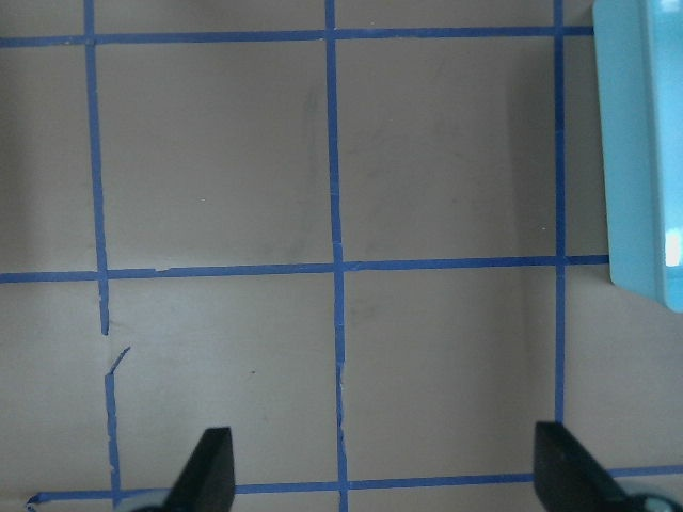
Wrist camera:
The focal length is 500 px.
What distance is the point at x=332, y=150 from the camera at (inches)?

20.2

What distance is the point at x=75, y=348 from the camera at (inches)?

20.5

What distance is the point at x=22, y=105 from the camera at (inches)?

19.7

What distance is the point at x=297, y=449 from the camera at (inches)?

21.2

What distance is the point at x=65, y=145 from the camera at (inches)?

19.9

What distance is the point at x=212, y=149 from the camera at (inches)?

20.0

